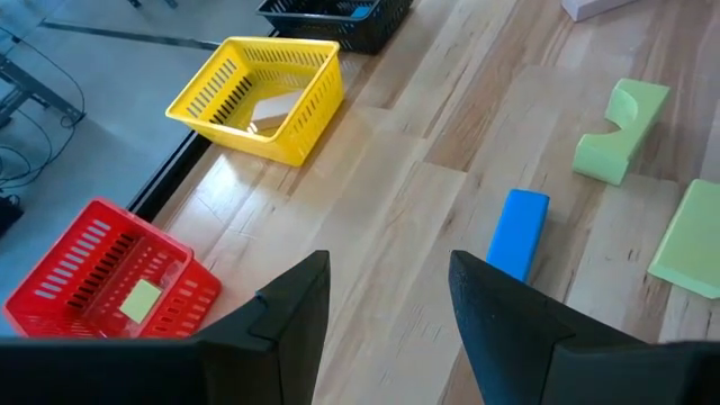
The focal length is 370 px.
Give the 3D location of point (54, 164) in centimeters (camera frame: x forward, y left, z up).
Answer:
(227.1, 194.4, 25.8)

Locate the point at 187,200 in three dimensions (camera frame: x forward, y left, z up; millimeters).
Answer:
(368, 178, 5)

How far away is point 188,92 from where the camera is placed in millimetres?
363

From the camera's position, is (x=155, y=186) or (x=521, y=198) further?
(x=155, y=186)

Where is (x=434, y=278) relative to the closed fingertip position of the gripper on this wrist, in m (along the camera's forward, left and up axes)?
(0.135, -0.038, -0.030)

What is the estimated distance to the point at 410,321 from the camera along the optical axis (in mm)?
236

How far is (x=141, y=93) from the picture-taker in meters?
2.35

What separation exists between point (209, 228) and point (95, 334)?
0.13m

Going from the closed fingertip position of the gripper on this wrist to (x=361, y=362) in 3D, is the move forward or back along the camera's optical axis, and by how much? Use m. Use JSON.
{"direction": "forward", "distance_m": 0.124}

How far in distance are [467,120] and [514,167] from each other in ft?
0.20

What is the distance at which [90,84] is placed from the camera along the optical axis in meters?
2.68

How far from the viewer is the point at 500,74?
31.3 centimetres

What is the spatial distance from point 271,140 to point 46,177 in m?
2.71

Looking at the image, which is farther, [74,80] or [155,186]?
[74,80]

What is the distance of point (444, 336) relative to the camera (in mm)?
225

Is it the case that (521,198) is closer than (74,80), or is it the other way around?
(521,198)

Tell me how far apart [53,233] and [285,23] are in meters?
2.19

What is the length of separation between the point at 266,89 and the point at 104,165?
2.14 meters

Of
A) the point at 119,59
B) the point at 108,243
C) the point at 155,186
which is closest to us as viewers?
the point at 108,243

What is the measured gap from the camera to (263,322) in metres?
0.06

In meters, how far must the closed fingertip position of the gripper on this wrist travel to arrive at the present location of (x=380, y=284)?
0.15

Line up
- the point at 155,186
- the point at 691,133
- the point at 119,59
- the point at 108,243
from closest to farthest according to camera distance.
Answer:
the point at 691,133, the point at 108,243, the point at 155,186, the point at 119,59

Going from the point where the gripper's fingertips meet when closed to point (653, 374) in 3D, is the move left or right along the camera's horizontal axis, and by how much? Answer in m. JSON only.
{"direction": "right", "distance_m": 0.025}

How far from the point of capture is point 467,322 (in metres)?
0.09

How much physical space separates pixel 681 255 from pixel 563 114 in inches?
5.00

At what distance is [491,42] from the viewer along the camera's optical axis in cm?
33.6

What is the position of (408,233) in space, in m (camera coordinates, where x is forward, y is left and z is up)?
(0.267, -0.034, -0.020)
